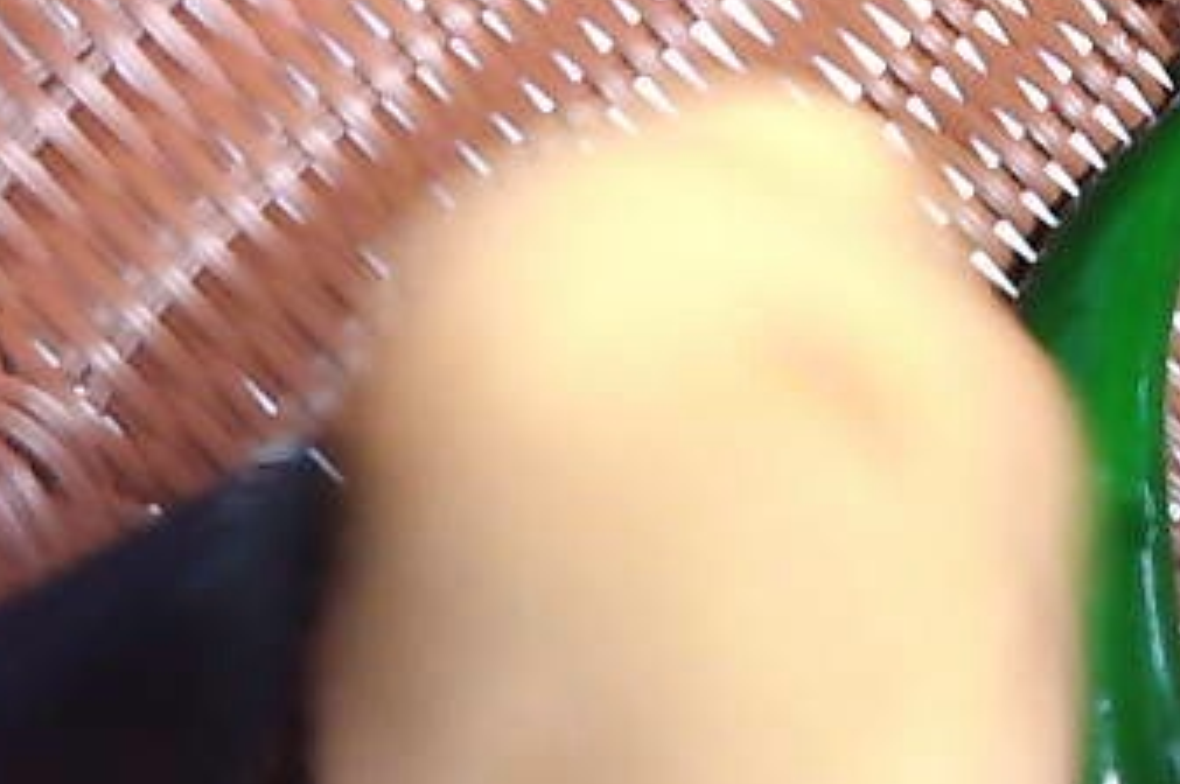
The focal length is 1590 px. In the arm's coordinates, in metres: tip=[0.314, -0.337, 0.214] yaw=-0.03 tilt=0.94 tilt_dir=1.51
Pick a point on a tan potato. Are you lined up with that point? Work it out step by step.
Tan potato: pixel (684, 554)
Where the gripper would land, going straight down: (817, 491)
Gap right in the picture ≈ -0.010 m
Gap up in the picture ≈ -0.013 m
Picture right, in the arm's axes = (cos(yaw), sin(yaw)) = (cos(-0.03), sin(-0.03)) = (1.000, -0.030)
Picture up, in the arm's axes = (-sin(yaw), cos(yaw)) = (0.030, 1.000)
Move = gap right × picture right + gap up × picture up = -0.010 × (1.000, -0.030) + (-0.013) × (0.030, 1.000) = (-0.010, -0.013) m
Target = tip + move = (0.314, -0.337) + (-0.010, -0.013) = (0.304, -0.350) m
Distance to move = √((-0.010)² + (-0.013)²) = 0.016 m
Lined up (within 0.02 m)? 0.016 < 0.02, so yes
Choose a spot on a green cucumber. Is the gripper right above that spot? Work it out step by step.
Green cucumber: pixel (1125, 488)
Where the gripper would land, going straight down: (817, 491)
Gap right in the picture ≈ 0.030 m
Gap up in the picture ≈ 0.007 m
Picture right, in the arm's axes = (cos(yaw), sin(yaw)) = (cos(-0.03), sin(-0.03)) = (1.000, -0.030)
Picture up, in the arm's axes = (-sin(yaw), cos(yaw)) = (0.030, 1.000)
Move = gap right × picture right + gap up × picture up = 0.030 × (1.000, -0.030) + 0.007 × (0.030, 1.000) = (0.030, 0.006) m
Target = tip + move = (0.314, -0.337) + (0.030, 0.006) = (0.344, -0.331) m
Distance to move = √(0.030² + 0.006²) = 0.031 m
Lined up (within 0.02 m)? 0.031 ≥ 0.02, so no
